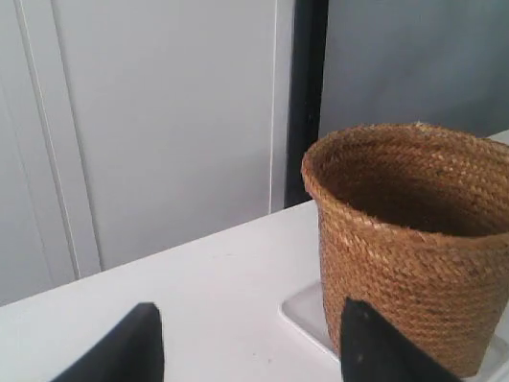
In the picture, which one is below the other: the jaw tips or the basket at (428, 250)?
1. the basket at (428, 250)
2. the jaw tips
2
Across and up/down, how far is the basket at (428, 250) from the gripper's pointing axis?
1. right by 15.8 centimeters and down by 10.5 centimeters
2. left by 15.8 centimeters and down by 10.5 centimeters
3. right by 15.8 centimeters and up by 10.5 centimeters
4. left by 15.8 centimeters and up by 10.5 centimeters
1
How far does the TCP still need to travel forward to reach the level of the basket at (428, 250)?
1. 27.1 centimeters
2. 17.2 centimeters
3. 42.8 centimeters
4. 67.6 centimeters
1
